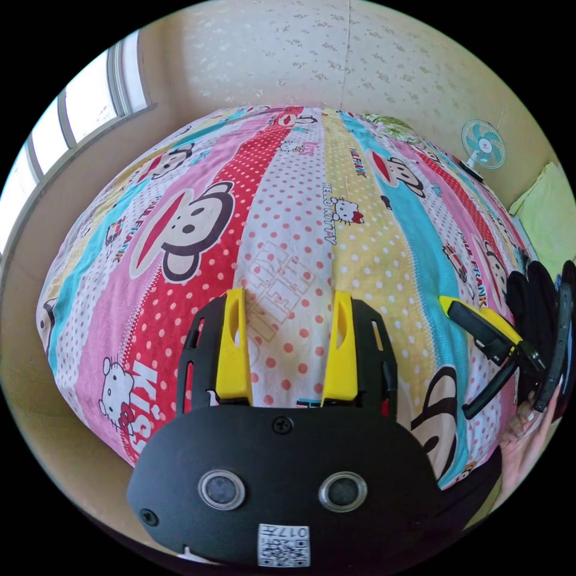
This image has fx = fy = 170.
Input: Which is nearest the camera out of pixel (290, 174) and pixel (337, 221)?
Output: pixel (337, 221)
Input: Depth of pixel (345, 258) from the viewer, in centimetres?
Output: 18.5cm
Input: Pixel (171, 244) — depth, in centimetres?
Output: 19.0cm
